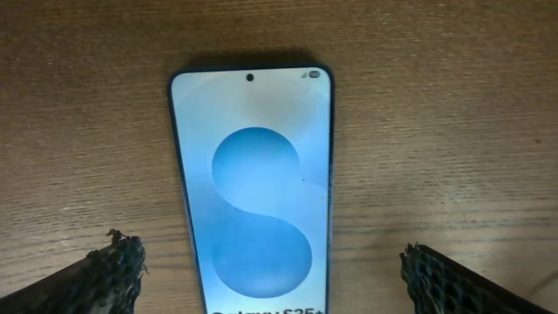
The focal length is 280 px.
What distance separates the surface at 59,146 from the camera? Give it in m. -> About 0.143 metres from the camera.
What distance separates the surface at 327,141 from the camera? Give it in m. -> About 0.138 metres from the camera.
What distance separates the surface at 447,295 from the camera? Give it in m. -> About 0.075 metres from the camera.
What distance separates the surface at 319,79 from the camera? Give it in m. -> About 0.128 metres from the camera.
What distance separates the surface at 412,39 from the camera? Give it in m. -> About 0.134 metres from the camera.
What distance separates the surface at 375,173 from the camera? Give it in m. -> About 0.154 metres from the camera.
